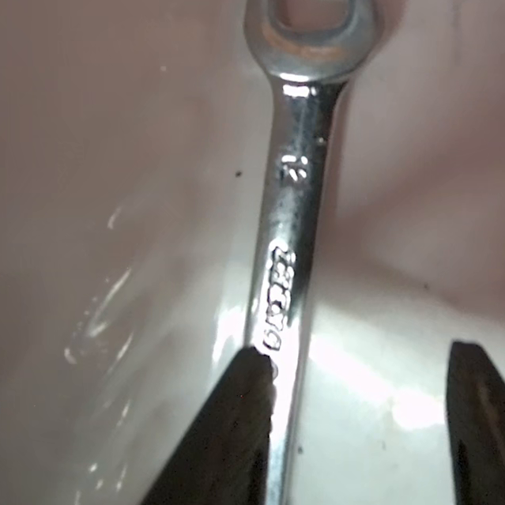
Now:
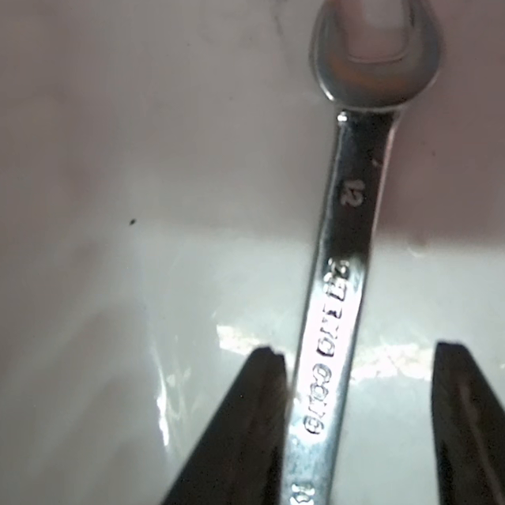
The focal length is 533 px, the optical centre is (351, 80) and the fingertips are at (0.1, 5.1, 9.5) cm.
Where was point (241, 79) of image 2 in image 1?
[398, 61]
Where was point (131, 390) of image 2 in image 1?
[186, 351]
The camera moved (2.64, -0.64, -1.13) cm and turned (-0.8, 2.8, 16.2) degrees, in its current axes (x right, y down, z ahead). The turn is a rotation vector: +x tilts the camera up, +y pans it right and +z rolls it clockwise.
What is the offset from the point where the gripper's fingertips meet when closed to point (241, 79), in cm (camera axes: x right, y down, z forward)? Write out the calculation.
Same point in image 1: (398, 61)
Lens distortion: small
Corrected for the turn = (398, 61) rotated by (0.8, -2.8, -16.2) degrees = (364, 45)
Disparity in x = 364 - 241 = 123 px
Pixels from centre = 364 - 351 = 13 px
Depth = (focal length × move right - pixels from centre × move ahead) / disparity = (533 × 2.64 - 13 × (-1.13)) / 123 = (1407.12 - (-14.69)) / 123 = 1421.81 / 123 = 11.6 cm
Right of the camera = (x - centre x) × depth / focal length = (241 - 351) × 11.6 / 533 = -2.4 cm
Down from the camera = (y - centre y) × depth / focal length = (79 - 80) × 11.6 / 533 = 0.0 cm
From the fingertips = (right, down, depth) - fingertips = (-2.4, 0.0, 11.6) - (0.1, 5.1, 9.5) = (-2.5, -5.1, 2.1) cm
Between the fingers? no
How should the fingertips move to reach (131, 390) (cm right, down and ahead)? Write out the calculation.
Same point in image 1: (186, 351)
Lens distortion: small
Corrected for the turn = (186, 351) rotated by (0.8, -2.8, -16.2) degrees = (241, 384)
Disparity in x = 241 - 131 = 110 px
Pixels from centre = 241 - 351 = -110 px
Depth = (focal length × move right - pixels from centre × move ahead) / disparity = (533 × 2.64 - (-110) × (-1.13)) / 110 = (1407.12 - 124.3) / 110 = 1282.82 / 110 = 11.7 cm
Right of the camera ≈ -4.8 cm
Down from the camera ≈ 6.4 cm
From the fingertips = (right, down, depth) - fingertips = (-4.8, 6.4, 11.7) - (0.1, 5.1, 9.5) = (-4.9, 1.3, 2.2) cm
Between the fingers? no
